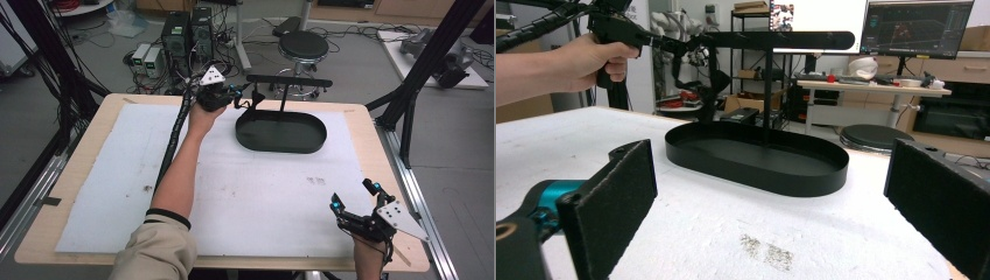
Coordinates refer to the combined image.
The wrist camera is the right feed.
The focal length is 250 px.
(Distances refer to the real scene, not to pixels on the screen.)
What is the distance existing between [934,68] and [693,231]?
8.299 ft

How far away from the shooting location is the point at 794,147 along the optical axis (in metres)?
0.447

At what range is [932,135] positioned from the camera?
2231 millimetres

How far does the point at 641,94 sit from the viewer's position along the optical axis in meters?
2.342

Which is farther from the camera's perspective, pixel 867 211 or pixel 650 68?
pixel 650 68

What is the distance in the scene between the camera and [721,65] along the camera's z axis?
3517mm

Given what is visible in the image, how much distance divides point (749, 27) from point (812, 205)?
339.9 cm

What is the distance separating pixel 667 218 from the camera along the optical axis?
264 millimetres

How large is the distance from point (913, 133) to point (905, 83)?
3.556 feet

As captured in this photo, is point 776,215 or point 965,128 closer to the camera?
point 776,215

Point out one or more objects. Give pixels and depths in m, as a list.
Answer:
- strap [715,88]: 0.458 m

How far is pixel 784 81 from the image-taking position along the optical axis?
3161mm

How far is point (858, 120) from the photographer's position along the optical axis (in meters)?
1.833

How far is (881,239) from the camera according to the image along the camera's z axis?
24.2 centimetres

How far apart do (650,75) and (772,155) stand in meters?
2.285

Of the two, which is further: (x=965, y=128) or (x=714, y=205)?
(x=965, y=128)

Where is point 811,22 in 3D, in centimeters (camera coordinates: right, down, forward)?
(44.9, -76.5, 165.3)

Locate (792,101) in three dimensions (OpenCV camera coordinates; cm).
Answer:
(58.8, -45.6, 299.2)
